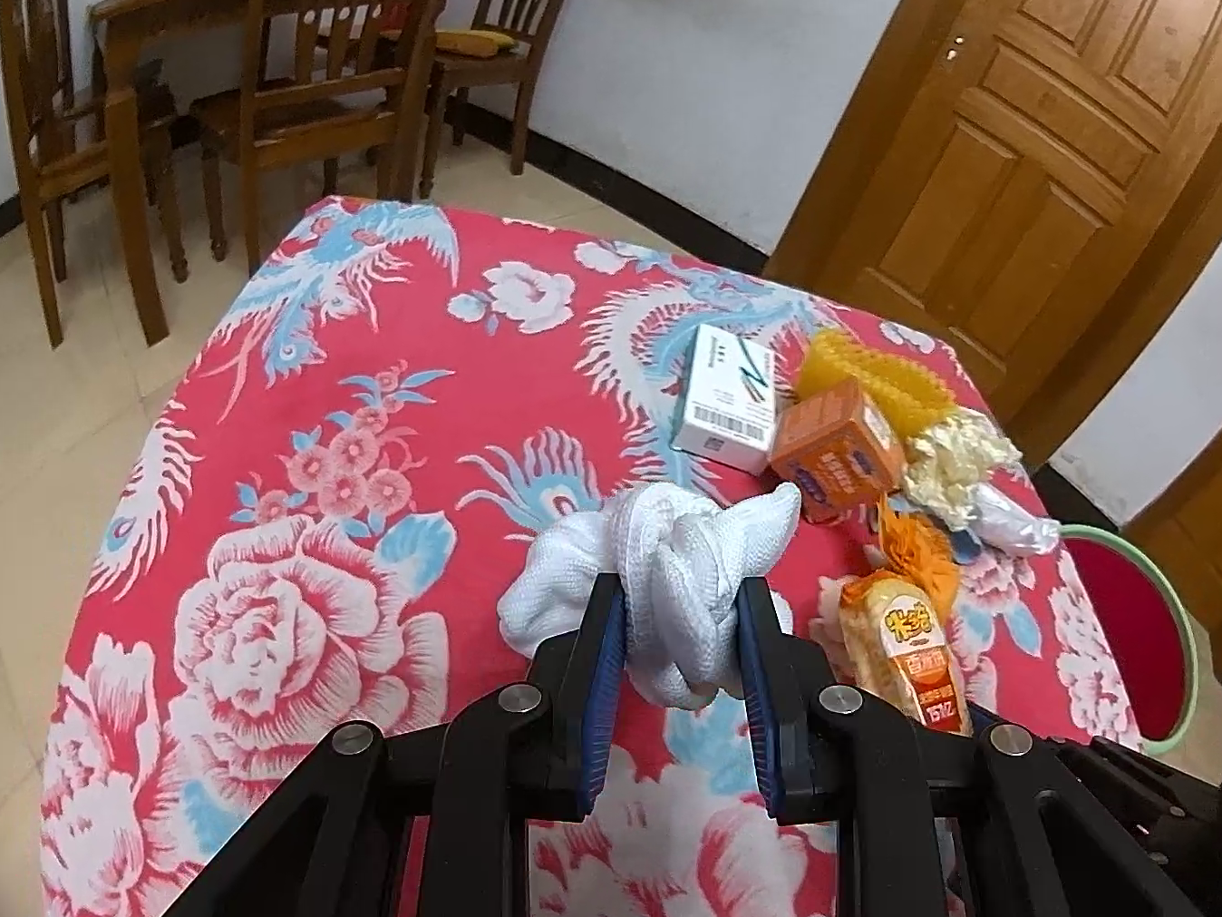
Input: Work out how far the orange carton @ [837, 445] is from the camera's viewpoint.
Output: About 0.245 m.
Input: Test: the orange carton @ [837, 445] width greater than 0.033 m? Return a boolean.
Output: true
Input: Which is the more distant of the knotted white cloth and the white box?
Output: The farther one is the white box.
